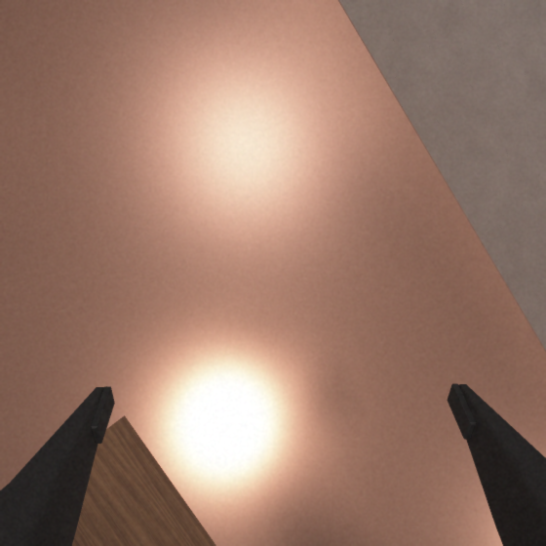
Which way should the end effector shift to line up with the point at <84, 338>, left or right?
A) right
B) left
B) left
How far ahead of the fingertips, in the direction they point, is the point at <84, 338>?
A) 0.47 m
B) 0.23 m
C) 0.95 m
D) 0.12 m
D) 0.12 m
How far laterally do the gripper fingers have to travel to be aligned with the point at <381, 526>?
A) left by 0.06 m
B) right by 0.06 m
B) right by 0.06 m
Along the gripper's pointing direction, would the point at <197, 507> lie beyond a 0.02 m advance?
A) No
B) Yes
B) Yes
Horizontally speaking, is the point at <197, 507> right of the tool tip?
A) Yes
B) No
B) No
How much more forward travel do the fingers need to be level with the point at <381, 526>?
A) 0.05 m
B) 0.03 m
A) 0.05 m
